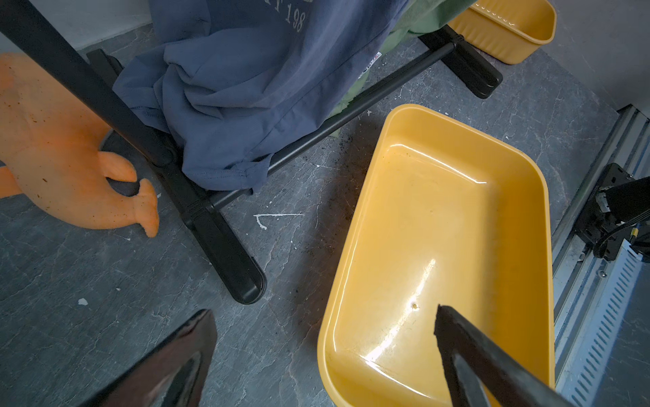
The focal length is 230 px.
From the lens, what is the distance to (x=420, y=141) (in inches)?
14.52

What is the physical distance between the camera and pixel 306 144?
32.6cm

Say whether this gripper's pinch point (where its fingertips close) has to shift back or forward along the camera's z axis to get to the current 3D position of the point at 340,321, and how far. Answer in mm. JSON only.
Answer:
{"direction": "forward", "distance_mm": 186}

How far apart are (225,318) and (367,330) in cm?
17.2

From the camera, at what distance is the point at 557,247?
0.374m

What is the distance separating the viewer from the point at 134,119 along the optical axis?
21.2 centimetres

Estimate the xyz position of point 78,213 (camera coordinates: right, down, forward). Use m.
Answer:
(-0.262, 0.019, 0.241)

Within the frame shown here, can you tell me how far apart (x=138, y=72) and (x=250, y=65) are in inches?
7.14

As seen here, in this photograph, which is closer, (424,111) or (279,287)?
(279,287)

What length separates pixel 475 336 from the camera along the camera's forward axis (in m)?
0.071

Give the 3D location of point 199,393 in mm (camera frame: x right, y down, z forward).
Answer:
(-47, 70, 85)

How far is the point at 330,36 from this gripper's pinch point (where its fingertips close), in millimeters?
185

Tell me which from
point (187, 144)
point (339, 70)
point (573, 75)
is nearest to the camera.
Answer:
point (339, 70)

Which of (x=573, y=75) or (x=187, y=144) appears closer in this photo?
(x=187, y=144)

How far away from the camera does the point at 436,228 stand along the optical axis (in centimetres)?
34.4

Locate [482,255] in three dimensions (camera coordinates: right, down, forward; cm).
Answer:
(23.8, 8.5, 34.2)

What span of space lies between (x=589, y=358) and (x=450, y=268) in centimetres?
22.1

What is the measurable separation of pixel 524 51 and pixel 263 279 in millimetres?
650

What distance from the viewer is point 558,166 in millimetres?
435

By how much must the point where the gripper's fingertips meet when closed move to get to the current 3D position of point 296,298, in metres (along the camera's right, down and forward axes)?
(-0.036, 0.072, 0.190)

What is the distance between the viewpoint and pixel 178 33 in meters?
0.277

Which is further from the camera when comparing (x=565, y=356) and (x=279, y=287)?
(x=565, y=356)

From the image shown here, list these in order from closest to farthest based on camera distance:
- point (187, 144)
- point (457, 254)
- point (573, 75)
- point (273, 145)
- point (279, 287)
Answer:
point (187, 144), point (279, 287), point (273, 145), point (457, 254), point (573, 75)

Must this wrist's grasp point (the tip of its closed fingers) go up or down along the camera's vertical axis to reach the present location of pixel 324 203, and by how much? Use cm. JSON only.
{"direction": "up", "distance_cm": 3.8}

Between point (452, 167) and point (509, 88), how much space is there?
272 mm

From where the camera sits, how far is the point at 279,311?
27.8 cm

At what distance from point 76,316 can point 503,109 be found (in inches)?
28.59
